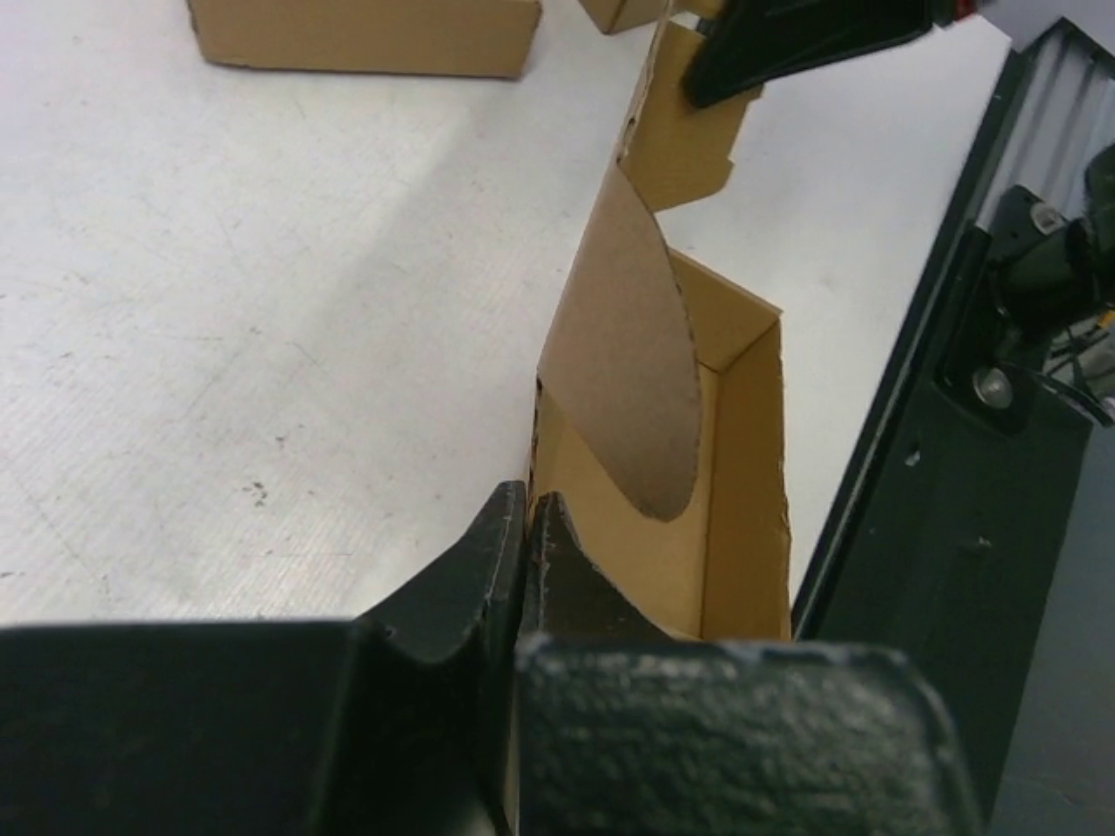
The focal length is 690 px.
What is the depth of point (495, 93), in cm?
41.3
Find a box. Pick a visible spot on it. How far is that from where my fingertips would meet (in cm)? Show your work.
Where the fingertips would meet: pixel (530, 504), depth ≈ 14.9 cm
Box: pixel (345, 35), depth ≈ 36.4 cm
Forward = object depth − fingertip depth = 36.4 − 14.9 = 21.5 cm
Right of the fingertips ≈ -10.7 cm
Down from the fingertips ≈ -22.6 cm
Straight-line distance = √(forward² + right² + down²) = √(21.5² + (-10.7)² + (-22.6)²) = 33.0 cm
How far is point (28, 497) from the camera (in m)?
0.290
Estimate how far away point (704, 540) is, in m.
0.301
